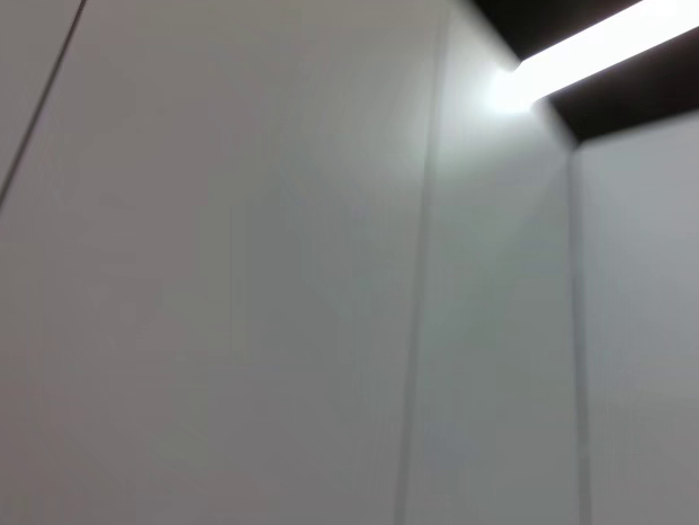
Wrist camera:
Query: Estimate the distance between the camera and the ceiling light @ (589,47).
Result: ~2354 mm.
Query: Pixel (563,309) to the ceiling light @ (589,47), how far?
Result: ~1657 mm.
Query: Is the distance from the camera to pixel (563,309) greater than the distance to pixel (314,416)?
Result: Yes.
